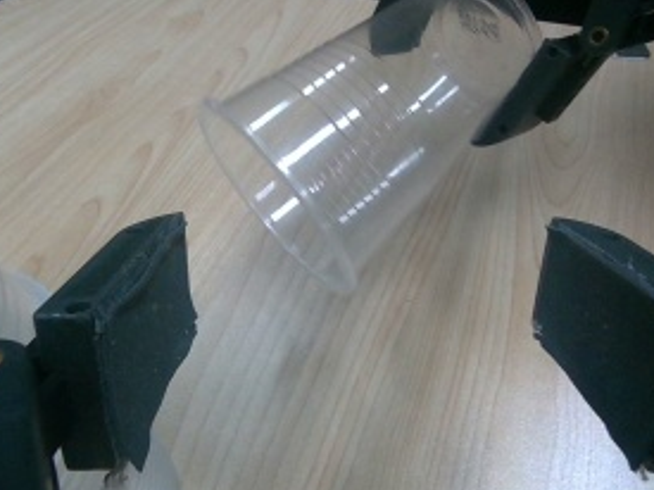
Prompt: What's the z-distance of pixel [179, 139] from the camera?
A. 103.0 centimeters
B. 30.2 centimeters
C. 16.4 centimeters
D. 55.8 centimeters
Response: B.

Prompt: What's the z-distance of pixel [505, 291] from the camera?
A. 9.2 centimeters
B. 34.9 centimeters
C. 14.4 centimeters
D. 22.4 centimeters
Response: D.

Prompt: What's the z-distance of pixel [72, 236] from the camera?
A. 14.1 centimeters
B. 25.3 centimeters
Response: B.

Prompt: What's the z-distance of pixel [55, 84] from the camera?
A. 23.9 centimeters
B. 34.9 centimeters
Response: B.

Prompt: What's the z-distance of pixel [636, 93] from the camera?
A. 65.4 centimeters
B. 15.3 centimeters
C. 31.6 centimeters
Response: C.

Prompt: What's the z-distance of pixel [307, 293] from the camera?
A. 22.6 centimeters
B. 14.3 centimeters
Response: A.

